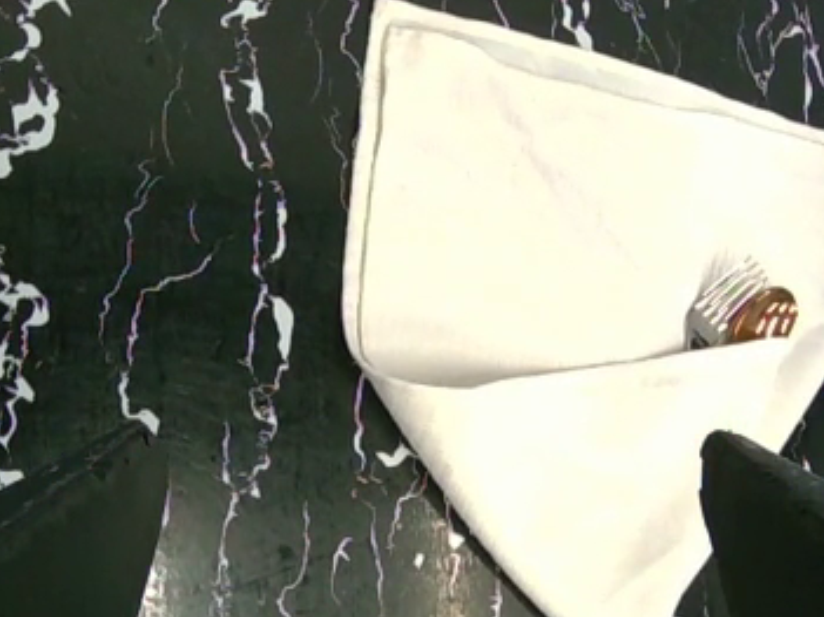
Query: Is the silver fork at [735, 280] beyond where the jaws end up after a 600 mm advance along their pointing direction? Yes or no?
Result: No
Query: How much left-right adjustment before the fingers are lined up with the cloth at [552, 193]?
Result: 54 mm to the right
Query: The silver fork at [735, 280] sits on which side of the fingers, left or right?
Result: Right
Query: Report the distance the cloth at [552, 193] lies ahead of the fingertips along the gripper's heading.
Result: 281 mm
